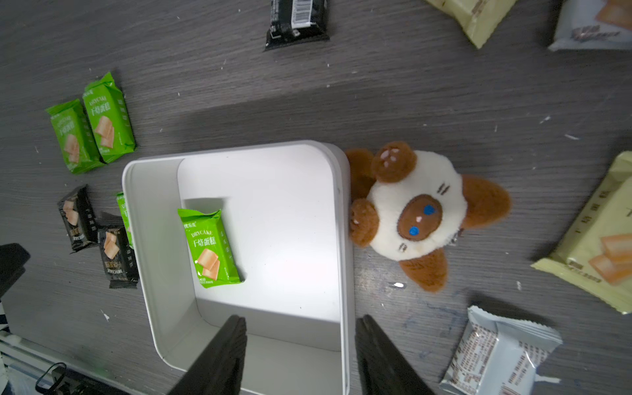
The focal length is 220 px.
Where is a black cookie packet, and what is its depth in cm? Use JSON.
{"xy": [297, 17], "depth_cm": 16.0}
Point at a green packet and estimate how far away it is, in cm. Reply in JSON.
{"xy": [211, 254], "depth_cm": 22.1}
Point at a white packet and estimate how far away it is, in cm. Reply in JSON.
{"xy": [503, 349], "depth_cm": 15.7}
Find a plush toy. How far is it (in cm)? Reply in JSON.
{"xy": [415, 202], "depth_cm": 14.0}
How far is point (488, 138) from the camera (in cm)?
15.1
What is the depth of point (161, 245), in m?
0.214
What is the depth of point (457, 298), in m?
0.176
